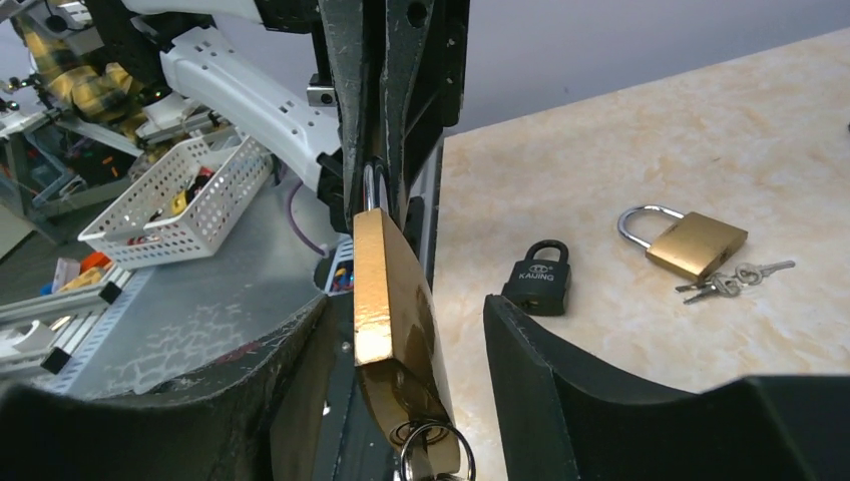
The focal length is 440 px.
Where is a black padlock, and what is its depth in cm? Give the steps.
Location: (535, 288)
Edge pixels: (512, 272), (570, 281)
Apparent span = √((570 − 512)² + (281 − 272)²) = 59 px
Real span ≈ 5.3 cm
Distance = focal length × real span / apparent span = 440 × 5.3 / 59 = 39.5 cm
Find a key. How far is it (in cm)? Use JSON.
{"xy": [751, 273], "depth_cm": 35.0}
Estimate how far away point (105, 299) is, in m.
0.65
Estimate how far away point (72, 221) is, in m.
3.11
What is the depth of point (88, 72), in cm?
108.3
